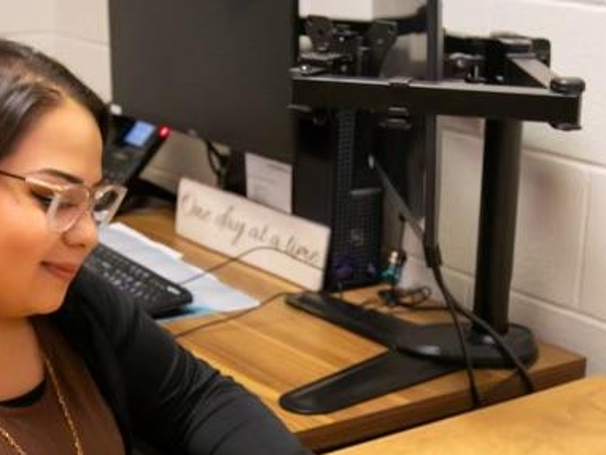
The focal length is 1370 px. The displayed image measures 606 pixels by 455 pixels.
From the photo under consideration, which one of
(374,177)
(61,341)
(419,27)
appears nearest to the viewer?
(61,341)

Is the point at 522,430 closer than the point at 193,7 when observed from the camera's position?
Yes

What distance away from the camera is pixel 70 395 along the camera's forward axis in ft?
5.34

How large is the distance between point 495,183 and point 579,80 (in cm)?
22

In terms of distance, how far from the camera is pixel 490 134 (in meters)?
2.05

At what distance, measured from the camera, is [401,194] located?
7.10ft

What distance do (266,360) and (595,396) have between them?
0.49m

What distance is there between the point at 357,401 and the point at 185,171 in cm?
121

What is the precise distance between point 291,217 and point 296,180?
0.22 ft

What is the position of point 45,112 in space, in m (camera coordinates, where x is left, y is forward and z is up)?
(0.28, 1.51, 0.12)

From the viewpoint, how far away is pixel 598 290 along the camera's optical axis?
6.99 feet

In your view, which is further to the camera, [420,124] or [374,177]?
[374,177]

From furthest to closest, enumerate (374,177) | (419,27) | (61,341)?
1. (374,177)
2. (419,27)
3. (61,341)

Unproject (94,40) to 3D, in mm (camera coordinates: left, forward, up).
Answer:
(478, 3195, 426)

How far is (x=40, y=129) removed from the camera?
1.50 m

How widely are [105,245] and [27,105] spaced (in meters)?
1.07

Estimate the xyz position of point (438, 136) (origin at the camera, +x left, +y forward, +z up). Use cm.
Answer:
(-20, 201, 13)

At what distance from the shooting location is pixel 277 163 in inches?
97.5

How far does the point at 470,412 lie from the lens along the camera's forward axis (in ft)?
6.40

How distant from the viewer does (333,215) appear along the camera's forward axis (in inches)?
93.1

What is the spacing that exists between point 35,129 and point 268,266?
106 centimetres

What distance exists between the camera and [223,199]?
264 centimetres

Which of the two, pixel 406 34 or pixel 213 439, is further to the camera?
pixel 406 34
